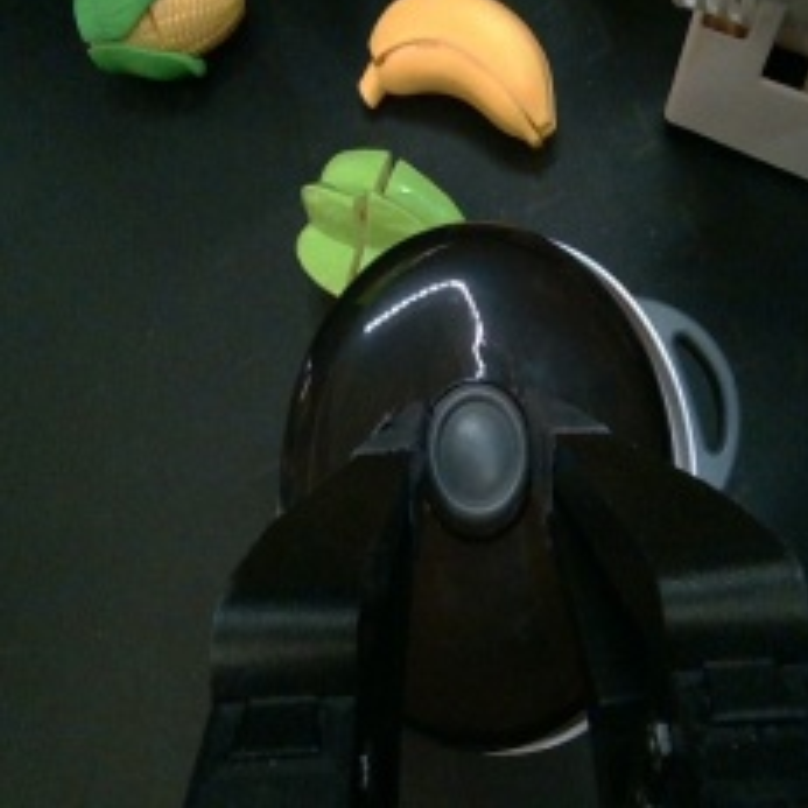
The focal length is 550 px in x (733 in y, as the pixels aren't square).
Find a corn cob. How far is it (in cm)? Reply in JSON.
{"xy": [162, 5], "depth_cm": 24.6}
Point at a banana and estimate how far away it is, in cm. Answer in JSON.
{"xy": [466, 61], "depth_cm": 22.3}
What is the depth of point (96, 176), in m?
0.270
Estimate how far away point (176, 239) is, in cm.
25.3
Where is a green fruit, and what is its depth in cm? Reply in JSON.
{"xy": [365, 208], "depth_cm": 20.2}
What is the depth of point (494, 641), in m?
0.132
